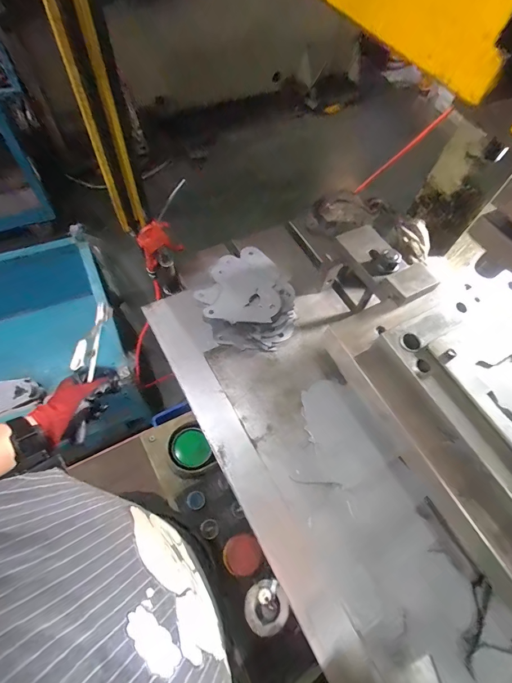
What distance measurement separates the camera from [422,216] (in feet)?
2.74

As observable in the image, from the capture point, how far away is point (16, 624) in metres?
0.18

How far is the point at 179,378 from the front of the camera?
62.3 cm

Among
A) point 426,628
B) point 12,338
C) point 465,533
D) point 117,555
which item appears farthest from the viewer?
point 12,338

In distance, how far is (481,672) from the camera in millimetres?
436

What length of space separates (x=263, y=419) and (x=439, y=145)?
751 mm

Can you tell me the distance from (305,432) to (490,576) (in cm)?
33.0

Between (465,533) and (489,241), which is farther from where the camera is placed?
(465,533)

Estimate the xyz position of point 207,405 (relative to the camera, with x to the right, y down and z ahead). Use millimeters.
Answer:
(-86, 114, 597)

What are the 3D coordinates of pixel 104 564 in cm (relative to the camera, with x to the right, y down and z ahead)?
(-11.0, 16.2, 24.5)

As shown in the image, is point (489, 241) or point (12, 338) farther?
point (12, 338)

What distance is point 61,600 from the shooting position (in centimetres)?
20.7

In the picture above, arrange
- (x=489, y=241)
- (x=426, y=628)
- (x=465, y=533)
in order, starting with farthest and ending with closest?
1. (x=465, y=533)
2. (x=426, y=628)
3. (x=489, y=241)

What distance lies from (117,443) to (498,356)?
50.55 inches

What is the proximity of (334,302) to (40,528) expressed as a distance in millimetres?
632

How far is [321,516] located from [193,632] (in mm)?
314

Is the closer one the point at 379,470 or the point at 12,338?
the point at 379,470

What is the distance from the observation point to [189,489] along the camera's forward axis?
1.962 ft

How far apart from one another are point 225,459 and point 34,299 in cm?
142.3

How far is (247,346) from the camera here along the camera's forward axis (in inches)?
25.43

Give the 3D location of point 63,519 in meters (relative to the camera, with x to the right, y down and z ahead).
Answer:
(-0.142, 0.132, 0.250)

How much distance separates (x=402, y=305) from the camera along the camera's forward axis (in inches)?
21.63

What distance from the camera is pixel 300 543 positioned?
51.0 centimetres
